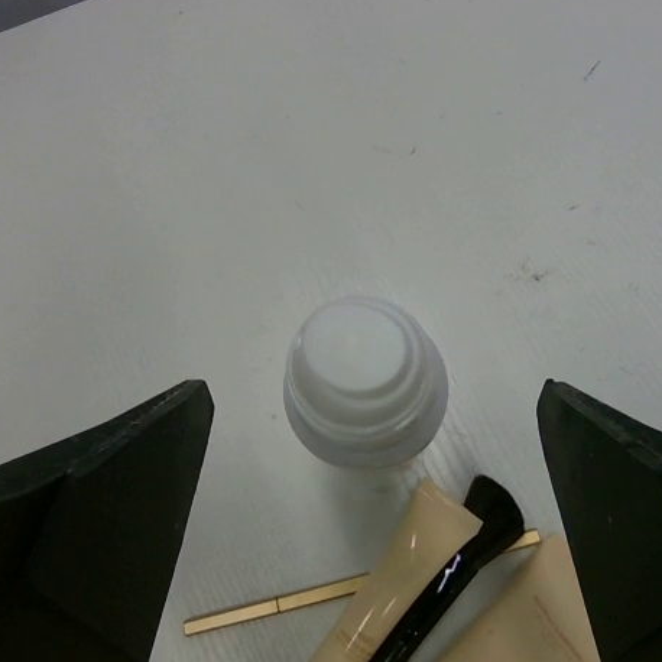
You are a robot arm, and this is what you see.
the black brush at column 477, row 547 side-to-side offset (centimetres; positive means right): +4.4
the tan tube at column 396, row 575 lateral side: right
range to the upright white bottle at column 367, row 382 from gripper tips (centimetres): 3.7
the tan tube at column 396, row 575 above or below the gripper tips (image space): below
